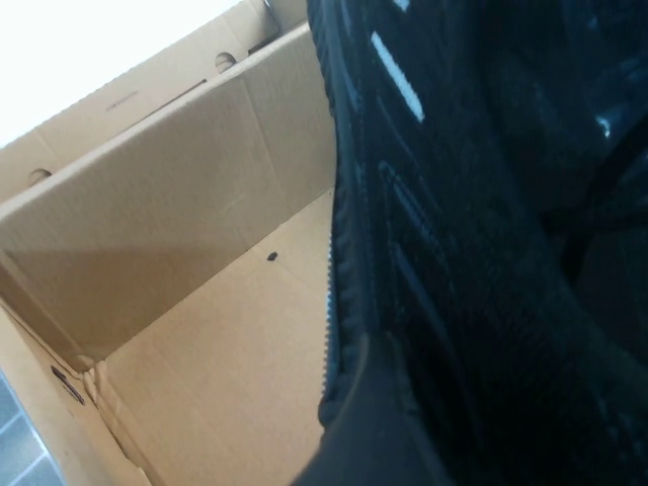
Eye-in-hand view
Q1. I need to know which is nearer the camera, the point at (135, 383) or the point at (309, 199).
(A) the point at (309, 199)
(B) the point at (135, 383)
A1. B

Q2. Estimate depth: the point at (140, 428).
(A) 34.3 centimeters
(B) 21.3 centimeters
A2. A

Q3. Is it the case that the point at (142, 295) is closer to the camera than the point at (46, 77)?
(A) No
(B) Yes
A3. B

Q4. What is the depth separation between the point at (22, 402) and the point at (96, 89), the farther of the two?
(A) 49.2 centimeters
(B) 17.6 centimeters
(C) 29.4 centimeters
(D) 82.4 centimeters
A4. C

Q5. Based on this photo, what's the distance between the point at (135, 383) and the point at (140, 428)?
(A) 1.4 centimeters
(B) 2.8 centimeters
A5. B

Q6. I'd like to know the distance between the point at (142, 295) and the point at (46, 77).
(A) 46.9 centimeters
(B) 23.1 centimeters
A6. B

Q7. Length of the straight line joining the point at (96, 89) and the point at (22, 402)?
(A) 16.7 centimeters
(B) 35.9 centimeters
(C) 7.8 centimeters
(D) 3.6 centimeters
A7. B

